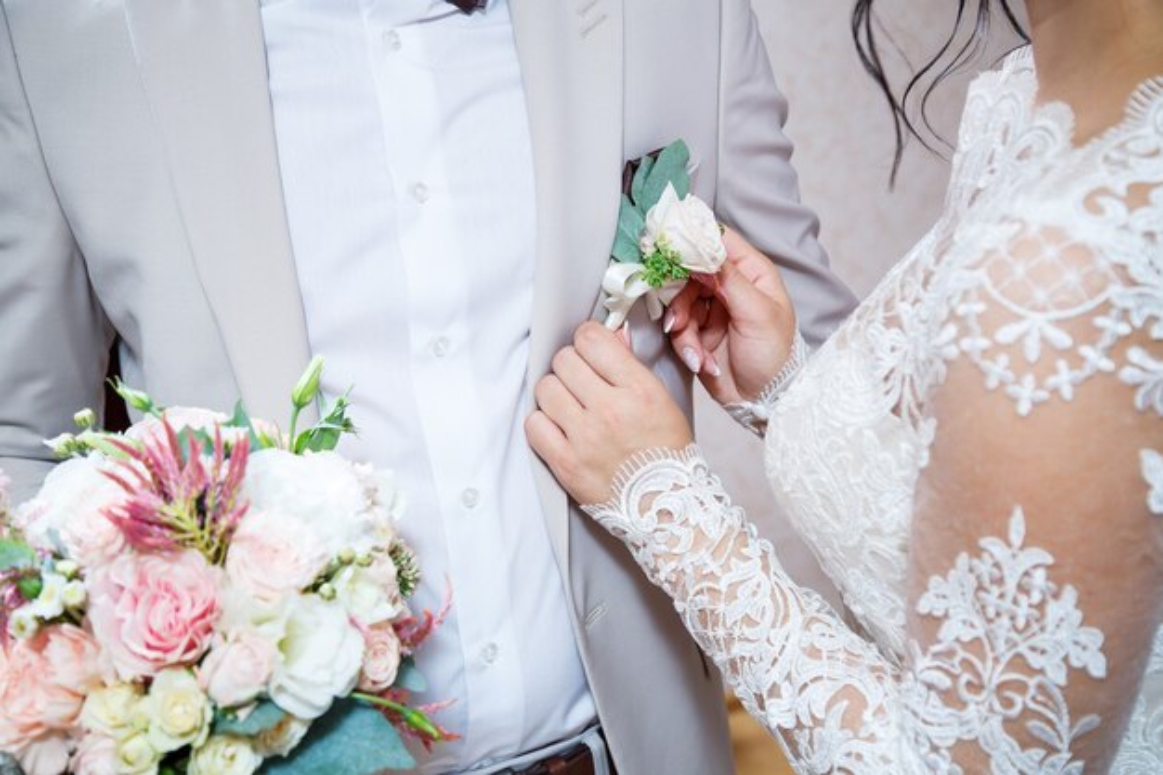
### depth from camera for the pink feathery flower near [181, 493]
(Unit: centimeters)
85.4 cm.

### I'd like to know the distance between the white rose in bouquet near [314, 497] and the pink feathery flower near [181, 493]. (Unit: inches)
3.1 in.

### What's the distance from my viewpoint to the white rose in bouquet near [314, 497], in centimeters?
90.1 cm.

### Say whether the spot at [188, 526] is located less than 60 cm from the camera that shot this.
No.

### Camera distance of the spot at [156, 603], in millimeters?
842 mm.

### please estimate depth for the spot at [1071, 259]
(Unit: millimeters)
814 mm.

